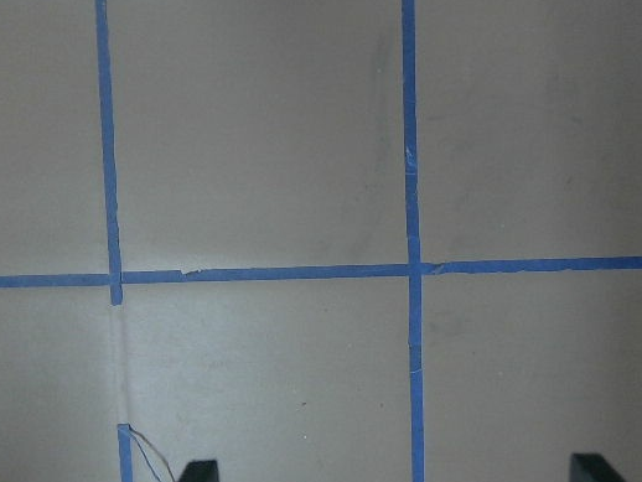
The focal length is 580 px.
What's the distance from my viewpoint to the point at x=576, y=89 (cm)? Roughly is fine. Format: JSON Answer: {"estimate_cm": 45}
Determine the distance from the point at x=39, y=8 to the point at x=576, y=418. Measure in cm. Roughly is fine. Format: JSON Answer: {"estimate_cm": 55}
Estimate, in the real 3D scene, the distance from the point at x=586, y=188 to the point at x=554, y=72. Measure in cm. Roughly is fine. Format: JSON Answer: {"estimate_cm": 10}
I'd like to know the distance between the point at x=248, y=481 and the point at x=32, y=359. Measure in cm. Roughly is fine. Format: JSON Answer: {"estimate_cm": 21}
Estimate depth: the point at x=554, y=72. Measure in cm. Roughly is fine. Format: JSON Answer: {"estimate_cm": 45}
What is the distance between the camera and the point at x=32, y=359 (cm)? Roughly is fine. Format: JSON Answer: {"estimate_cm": 49}
